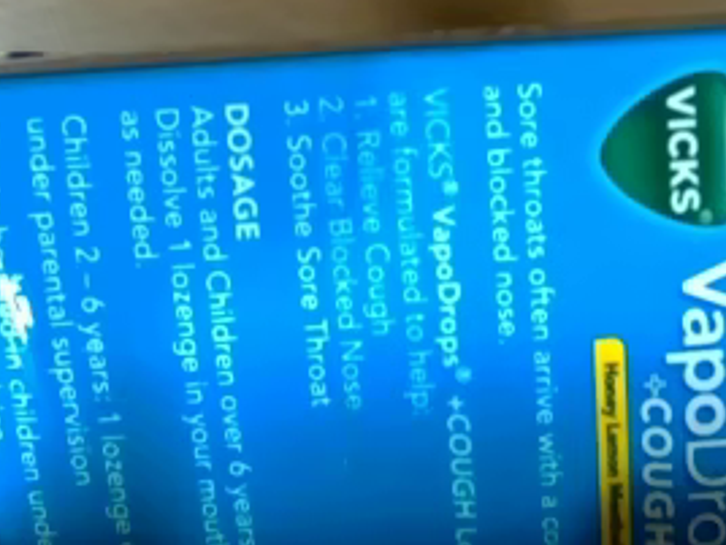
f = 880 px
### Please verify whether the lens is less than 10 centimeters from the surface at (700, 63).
Yes

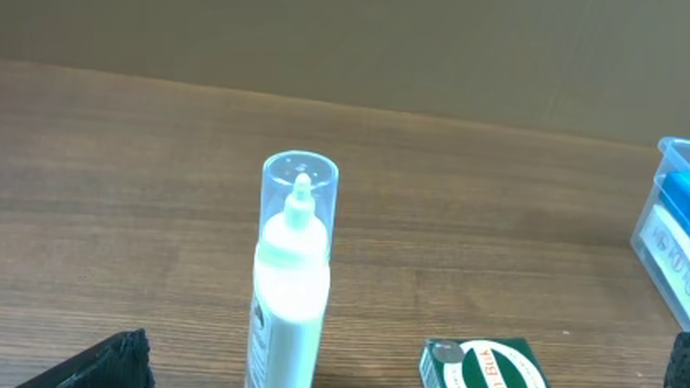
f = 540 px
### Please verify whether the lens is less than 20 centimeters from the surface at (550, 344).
No

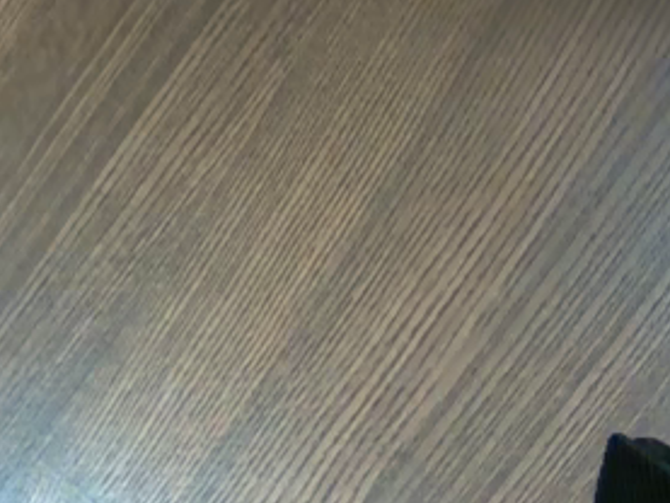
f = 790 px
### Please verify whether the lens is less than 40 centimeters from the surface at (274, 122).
Yes

